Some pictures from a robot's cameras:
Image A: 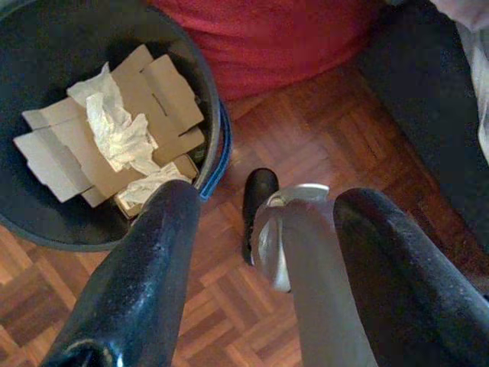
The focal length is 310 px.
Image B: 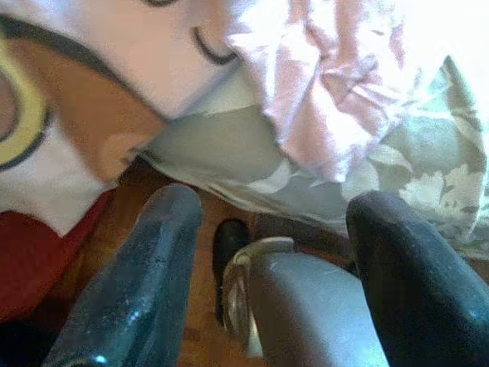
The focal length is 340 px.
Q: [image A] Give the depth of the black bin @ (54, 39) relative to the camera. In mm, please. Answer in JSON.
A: {"result_mm": 394}
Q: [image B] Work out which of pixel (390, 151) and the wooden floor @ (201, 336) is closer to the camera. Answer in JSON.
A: {"result": "pixel (390, 151)"}
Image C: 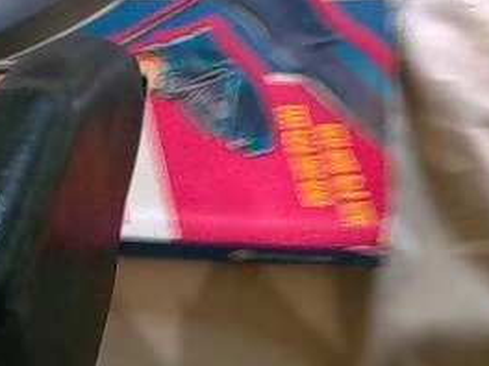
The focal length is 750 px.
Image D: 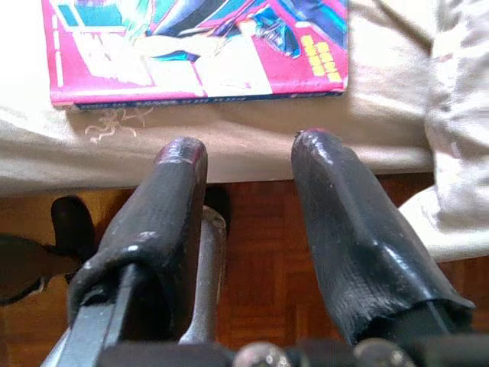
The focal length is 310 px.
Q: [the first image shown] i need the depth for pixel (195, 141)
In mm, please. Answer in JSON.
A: {"result_mm": 450}
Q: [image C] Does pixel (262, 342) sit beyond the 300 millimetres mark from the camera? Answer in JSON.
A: {"result": false}
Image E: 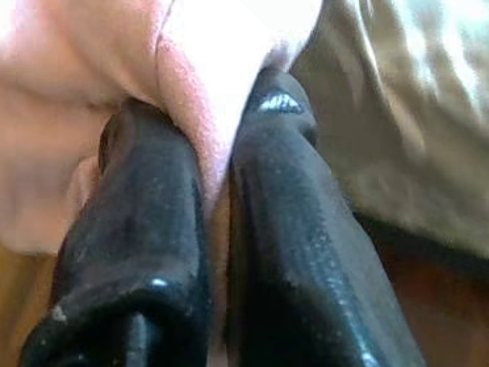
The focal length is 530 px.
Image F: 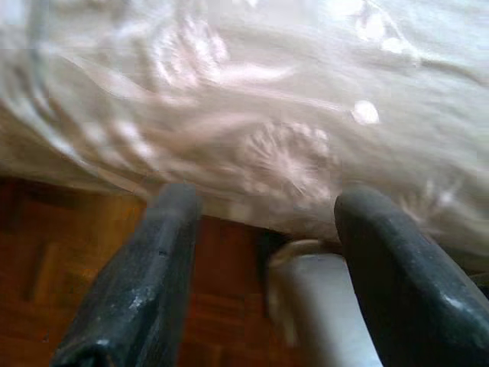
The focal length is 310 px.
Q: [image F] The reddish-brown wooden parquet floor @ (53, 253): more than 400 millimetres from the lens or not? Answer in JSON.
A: {"result": true}
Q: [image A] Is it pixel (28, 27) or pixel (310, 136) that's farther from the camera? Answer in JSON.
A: {"result": "pixel (310, 136)"}
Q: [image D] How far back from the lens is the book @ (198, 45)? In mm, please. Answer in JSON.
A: {"result_mm": 211}
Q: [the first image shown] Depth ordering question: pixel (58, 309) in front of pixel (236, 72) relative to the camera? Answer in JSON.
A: {"result": false}
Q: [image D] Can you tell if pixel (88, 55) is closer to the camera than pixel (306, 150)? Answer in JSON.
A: {"result": false}
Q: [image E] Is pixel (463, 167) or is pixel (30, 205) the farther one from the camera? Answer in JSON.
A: {"result": "pixel (463, 167)"}
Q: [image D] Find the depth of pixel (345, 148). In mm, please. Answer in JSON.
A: {"result_mm": 80}
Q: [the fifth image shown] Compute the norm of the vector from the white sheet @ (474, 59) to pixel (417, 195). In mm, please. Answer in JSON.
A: {"result_mm": 134}
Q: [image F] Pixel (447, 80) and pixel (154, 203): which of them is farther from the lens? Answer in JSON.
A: {"result": "pixel (447, 80)"}
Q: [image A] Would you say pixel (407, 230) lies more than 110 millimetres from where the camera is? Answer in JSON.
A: {"result": false}
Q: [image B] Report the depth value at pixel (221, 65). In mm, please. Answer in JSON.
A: {"result_mm": 193}
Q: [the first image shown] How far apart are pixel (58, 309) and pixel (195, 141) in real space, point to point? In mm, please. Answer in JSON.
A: {"result_mm": 483}
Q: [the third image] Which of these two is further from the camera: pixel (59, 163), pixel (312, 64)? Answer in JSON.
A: {"result": "pixel (312, 64)"}
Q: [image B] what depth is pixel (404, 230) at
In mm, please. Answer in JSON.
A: {"result_mm": 73}
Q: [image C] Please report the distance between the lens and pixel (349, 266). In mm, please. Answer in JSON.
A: {"result_mm": 185}
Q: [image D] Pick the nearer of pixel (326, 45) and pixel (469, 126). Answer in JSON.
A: {"result": "pixel (469, 126)"}
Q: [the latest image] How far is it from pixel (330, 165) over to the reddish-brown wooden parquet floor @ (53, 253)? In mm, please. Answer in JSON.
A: {"result_mm": 892}
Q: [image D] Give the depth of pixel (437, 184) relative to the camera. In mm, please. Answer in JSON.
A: {"result_mm": 211}
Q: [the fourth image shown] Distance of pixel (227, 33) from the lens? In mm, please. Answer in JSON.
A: {"result_mm": 210}
